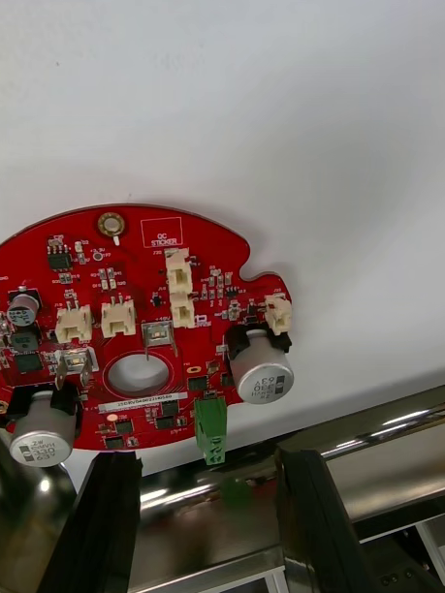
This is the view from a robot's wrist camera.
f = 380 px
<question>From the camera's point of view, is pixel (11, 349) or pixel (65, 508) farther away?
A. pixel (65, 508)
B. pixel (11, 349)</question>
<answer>A.</answer>
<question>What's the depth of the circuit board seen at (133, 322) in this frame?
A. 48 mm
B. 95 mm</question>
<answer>B.</answer>
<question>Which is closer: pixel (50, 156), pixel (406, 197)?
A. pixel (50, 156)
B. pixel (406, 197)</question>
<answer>A.</answer>
